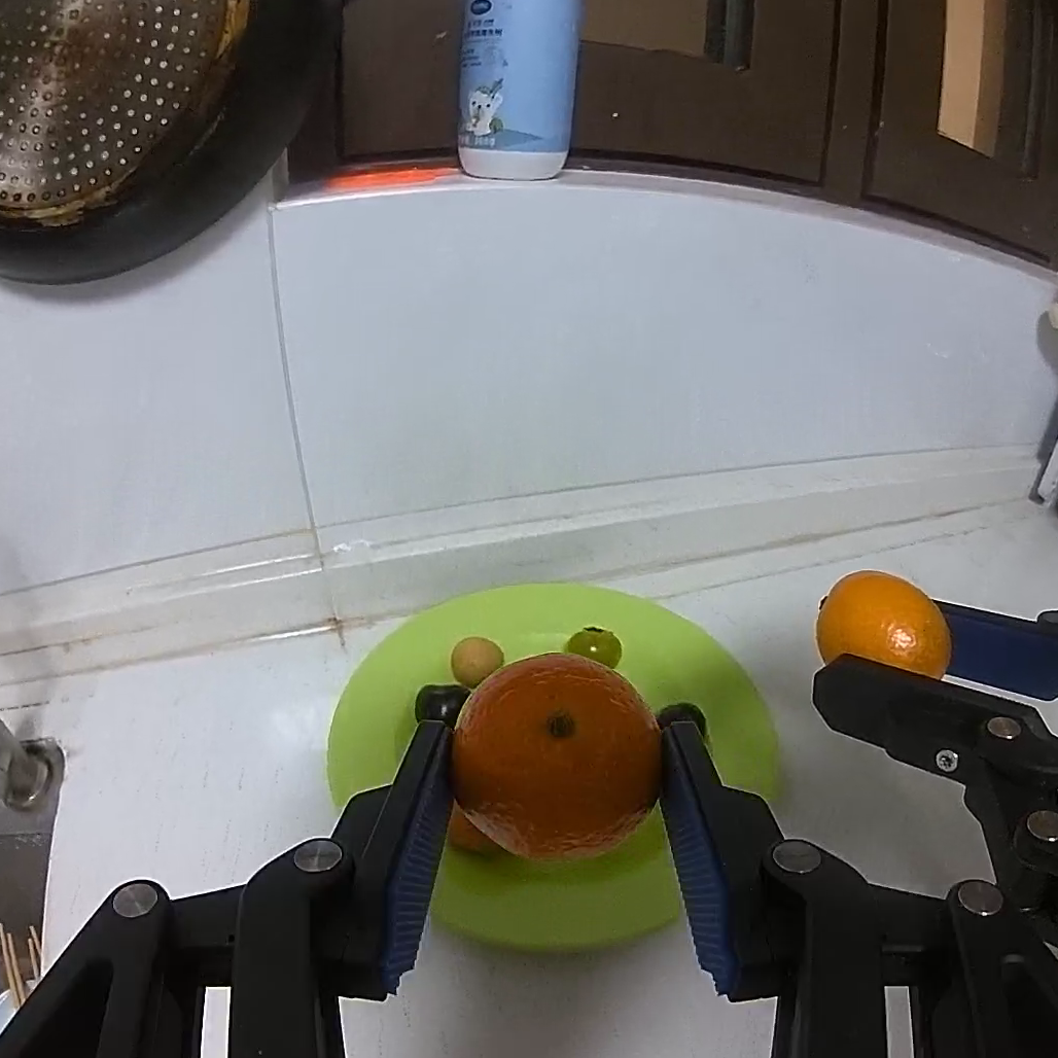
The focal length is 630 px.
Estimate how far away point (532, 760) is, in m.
0.098
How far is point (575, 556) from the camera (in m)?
0.404
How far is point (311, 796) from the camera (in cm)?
28.0
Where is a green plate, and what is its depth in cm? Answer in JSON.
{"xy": [729, 703], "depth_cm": 31.8}
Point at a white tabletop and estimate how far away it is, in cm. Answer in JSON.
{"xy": [204, 754], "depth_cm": 29.1}
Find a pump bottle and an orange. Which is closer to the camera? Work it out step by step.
Pump bottle: at (523, 53), depth ≈ 22.5 cm
Orange: at (556, 757), depth ≈ 9.8 cm
Compare the depths: 9.8 < 22.5
Closer: orange
